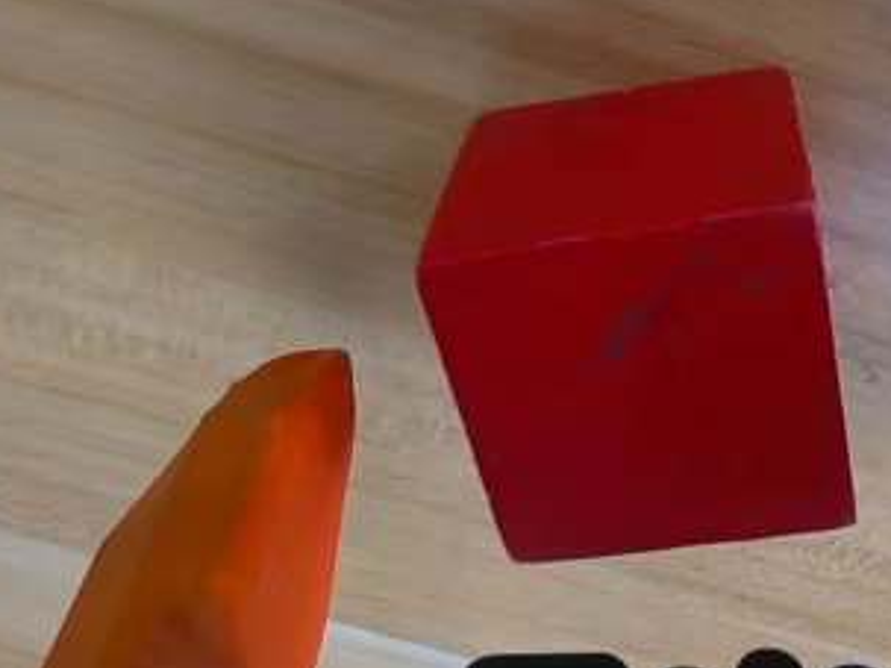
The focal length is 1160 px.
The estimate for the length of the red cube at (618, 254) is 5cm.
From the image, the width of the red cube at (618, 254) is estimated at 4cm.
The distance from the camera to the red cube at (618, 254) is 11cm.
